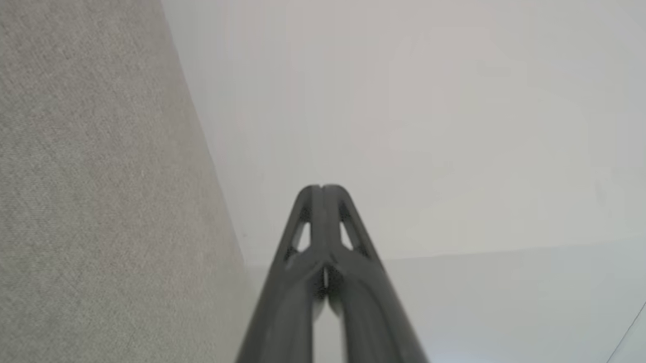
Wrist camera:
Find the distance between pixel (141, 179) and the camera.

~28.7 cm.

For pixel (201, 169) and pixel (233, 40), whose distance to the camera is larger?

Pixel (233, 40).

How far back from the lens is pixel (337, 13)?

~50.0 cm.

How far does pixel (192, 212) lie from the point of view of this shot?

~38.3 cm.

How far does pixel (572, 168) lie from the point of view of this shot?

~62.7 cm.

Estimate the distance that separates pixel (233, 40) and pixel (192, 212).

~26.1 cm.

What is the depth value of pixel (358, 102)?

~57.8 cm.

